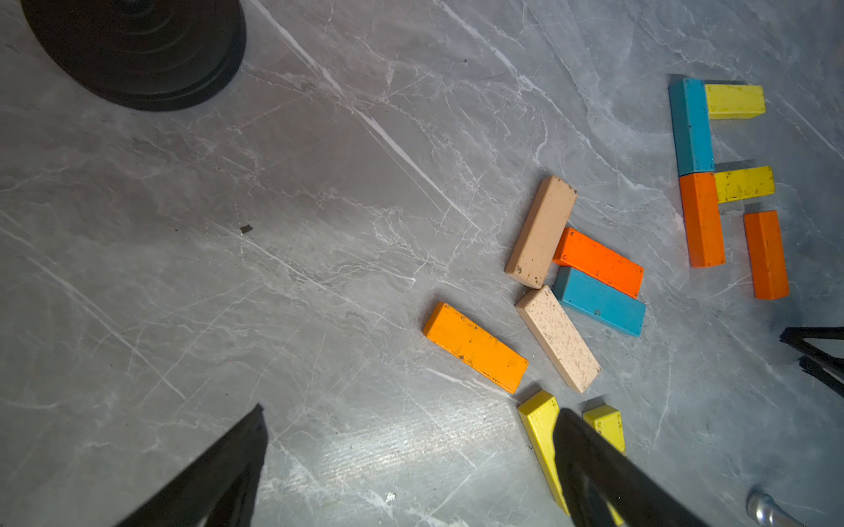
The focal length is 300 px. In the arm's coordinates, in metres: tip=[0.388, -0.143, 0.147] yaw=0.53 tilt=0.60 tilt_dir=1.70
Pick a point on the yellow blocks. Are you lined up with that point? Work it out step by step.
Yellow blocks: at (541, 424)
Where the gripper would land if it went straight down: (367, 346)
Gap right in the picture: about 0.137 m
Gap up in the picture: about -0.063 m
Picture right, in the arm's axes = (cos(yaw), sin(yaw)) = (cos(0.53), sin(0.53)) = (0.863, 0.506)
Picture up, in the arm's axes = (-sin(yaw), cos(yaw)) = (-0.506, 0.863)
Move = gap right * picture right + gap up * picture up = 0.137 * (0.863, 0.506) + (-0.063) * (-0.506, 0.863) = (0.150, 0.015) m
Target = tip + move = (0.388, -0.143) + (0.150, 0.015) = (0.538, -0.128) m
Distance to move = sqrt(0.150^2 + 0.015^2) = 0.151 m
Lined up (within 0.02 m)? 0.151 >= 0.02, so no
